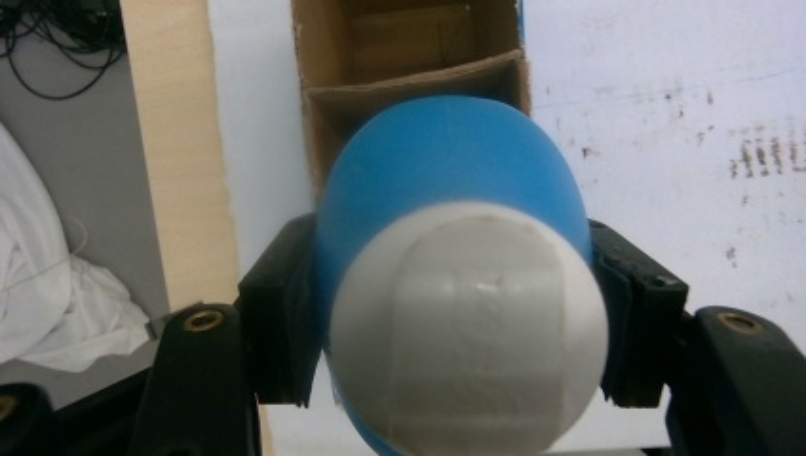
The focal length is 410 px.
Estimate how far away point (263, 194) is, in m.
0.362
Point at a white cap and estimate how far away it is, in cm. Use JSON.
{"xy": [470, 329], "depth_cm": 6.1}
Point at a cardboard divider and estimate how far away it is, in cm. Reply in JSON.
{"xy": [419, 80], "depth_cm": 17.5}
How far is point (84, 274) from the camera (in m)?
1.083
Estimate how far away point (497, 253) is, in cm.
6.3
